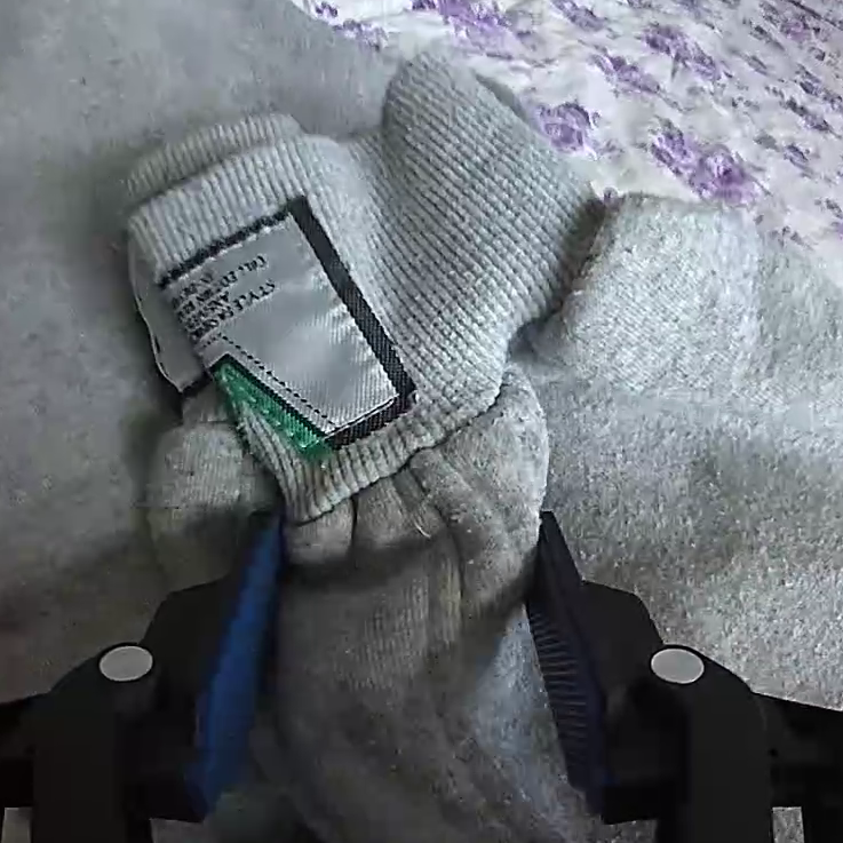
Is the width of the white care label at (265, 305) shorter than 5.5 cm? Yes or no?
yes

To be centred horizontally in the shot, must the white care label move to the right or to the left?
right

